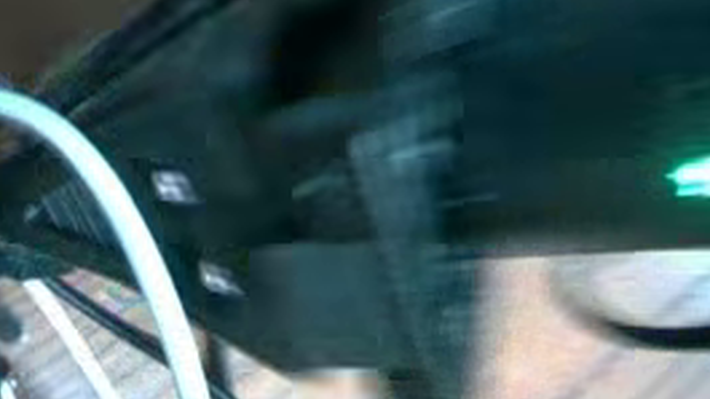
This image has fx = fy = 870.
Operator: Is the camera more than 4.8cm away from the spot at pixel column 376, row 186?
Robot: Yes
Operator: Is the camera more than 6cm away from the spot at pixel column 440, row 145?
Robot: Yes
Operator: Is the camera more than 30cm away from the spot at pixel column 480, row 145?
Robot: No
